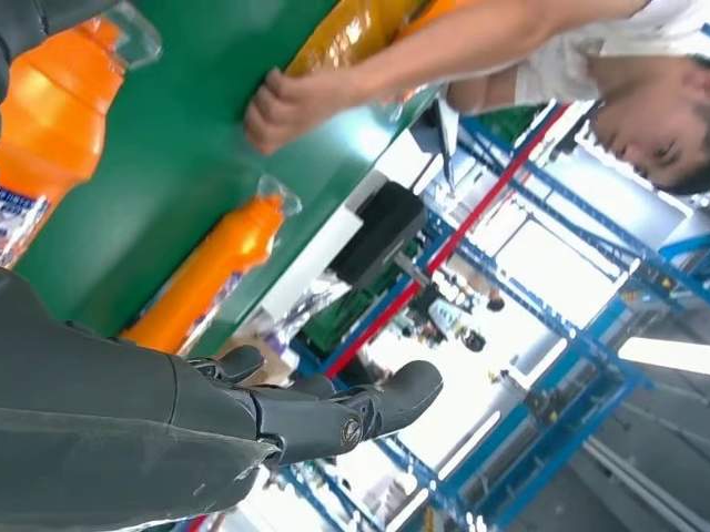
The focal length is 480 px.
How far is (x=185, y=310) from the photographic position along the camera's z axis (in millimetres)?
514

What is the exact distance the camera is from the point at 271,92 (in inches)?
16.91

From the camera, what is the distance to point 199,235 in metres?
0.551

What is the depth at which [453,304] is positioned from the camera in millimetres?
4060

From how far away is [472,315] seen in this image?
4.061m

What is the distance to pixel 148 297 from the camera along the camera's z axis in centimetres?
55.4

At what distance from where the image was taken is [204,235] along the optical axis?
1.837 ft

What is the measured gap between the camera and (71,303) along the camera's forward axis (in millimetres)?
444
